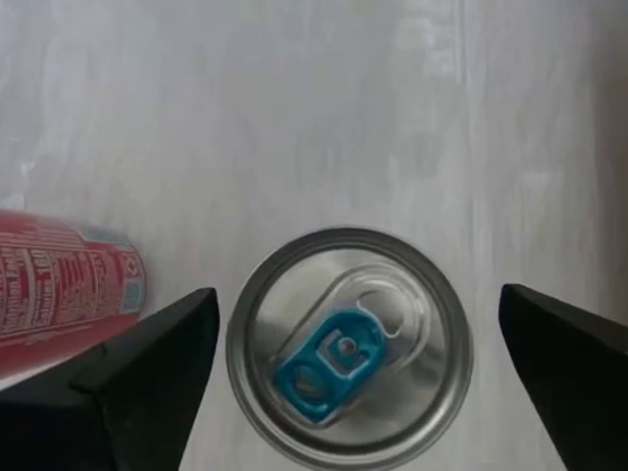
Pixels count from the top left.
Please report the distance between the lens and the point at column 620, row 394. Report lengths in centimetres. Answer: 6.7 centimetres
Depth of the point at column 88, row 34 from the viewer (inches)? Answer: 9.7 inches
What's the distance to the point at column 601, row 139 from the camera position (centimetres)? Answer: 21.4 centimetres
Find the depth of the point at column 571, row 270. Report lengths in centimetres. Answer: 21.1 centimetres
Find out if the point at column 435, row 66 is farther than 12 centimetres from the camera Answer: yes
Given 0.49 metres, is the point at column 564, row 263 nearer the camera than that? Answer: yes
